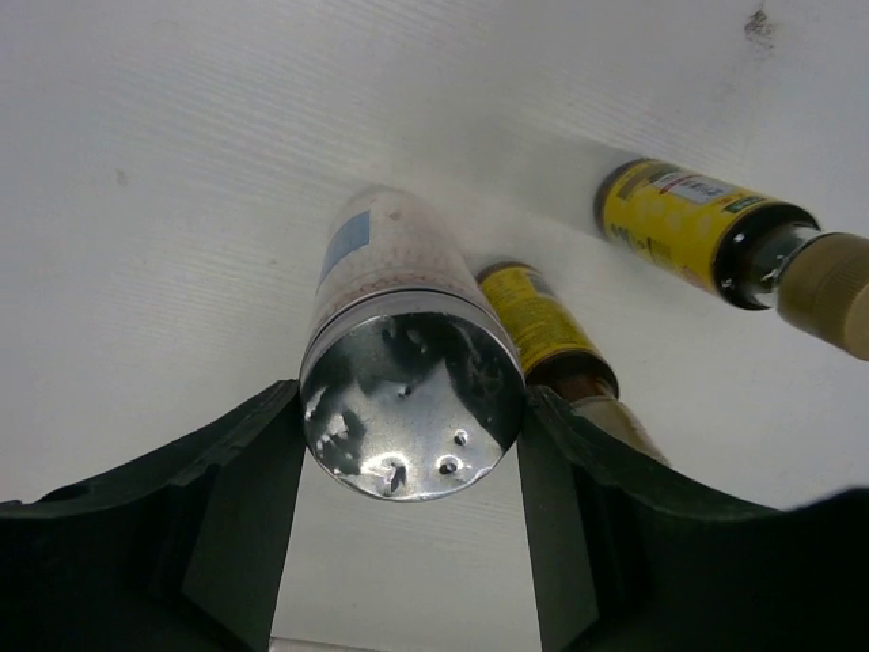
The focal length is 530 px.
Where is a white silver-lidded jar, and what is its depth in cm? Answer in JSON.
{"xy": [414, 386], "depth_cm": 12.7}
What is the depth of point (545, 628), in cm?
11.3
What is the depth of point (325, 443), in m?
0.131
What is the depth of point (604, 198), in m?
0.250
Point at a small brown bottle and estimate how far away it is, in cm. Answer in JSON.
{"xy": [560, 359], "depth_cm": 18.1}
